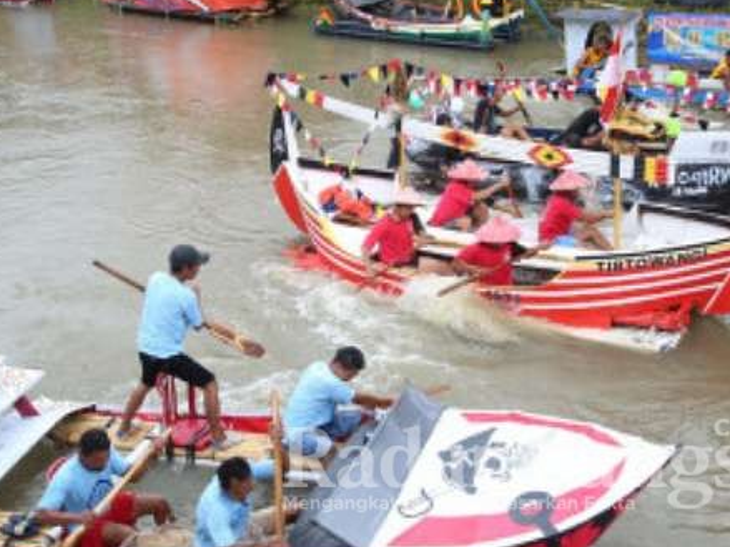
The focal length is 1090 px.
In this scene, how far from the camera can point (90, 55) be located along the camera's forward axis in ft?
72.2

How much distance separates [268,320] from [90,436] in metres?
4.44

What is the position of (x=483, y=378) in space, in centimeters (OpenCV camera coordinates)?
(102, 91, 943)

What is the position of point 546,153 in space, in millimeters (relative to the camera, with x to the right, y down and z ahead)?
(1679, -1109, 10082)

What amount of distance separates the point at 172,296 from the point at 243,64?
14.6m

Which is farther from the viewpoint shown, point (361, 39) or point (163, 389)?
point (361, 39)

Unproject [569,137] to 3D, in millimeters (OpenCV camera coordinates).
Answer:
(2400, -1600, 12778)

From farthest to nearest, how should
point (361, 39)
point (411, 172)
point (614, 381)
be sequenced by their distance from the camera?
point (361, 39), point (411, 172), point (614, 381)

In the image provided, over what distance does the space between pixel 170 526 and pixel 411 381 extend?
3.16 metres

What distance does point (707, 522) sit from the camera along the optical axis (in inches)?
292

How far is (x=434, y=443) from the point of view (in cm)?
649

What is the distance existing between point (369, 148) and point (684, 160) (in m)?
5.19

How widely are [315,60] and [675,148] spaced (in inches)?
408

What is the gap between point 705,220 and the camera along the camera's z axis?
34.9 ft

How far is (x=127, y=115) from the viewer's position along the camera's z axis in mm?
17711

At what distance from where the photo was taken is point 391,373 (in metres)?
9.43

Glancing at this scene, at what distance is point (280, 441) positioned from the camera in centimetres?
660

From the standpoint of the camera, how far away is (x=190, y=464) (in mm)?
7483

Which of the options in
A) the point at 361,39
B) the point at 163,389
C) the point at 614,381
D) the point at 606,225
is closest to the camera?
the point at 163,389

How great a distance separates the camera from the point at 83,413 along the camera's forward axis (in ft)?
26.2

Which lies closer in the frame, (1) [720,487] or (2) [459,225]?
(1) [720,487]

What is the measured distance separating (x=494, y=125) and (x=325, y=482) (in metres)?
8.23

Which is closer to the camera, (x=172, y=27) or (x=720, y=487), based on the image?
(x=720, y=487)
